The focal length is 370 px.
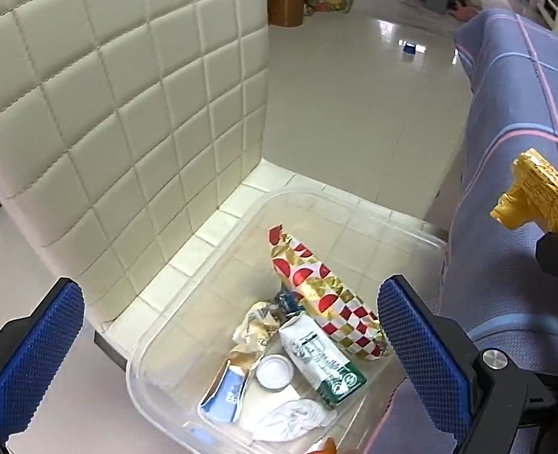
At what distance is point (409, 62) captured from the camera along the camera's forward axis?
6.137 feet

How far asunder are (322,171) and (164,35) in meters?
1.02

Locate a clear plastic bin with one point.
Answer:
(358,212)

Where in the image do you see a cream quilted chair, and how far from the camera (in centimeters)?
(87, 50), 23.9 centimeters

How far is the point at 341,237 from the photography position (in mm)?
451

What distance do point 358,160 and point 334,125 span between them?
209 millimetres

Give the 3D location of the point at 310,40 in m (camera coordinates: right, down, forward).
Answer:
(0.204, -1.055, 1.935)

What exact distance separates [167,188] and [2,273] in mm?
916

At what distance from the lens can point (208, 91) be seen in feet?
1.32

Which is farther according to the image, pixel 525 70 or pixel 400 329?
pixel 525 70

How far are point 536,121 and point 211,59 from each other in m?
0.34

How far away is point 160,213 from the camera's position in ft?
1.41

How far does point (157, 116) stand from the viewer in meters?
0.35

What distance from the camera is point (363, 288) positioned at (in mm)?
488

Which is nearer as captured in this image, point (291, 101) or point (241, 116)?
point (241, 116)

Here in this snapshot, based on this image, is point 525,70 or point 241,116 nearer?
point 525,70

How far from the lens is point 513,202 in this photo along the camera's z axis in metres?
0.15

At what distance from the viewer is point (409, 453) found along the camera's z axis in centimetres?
15.3

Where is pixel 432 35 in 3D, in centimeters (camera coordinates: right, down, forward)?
(111.8, -127.8, 217.8)
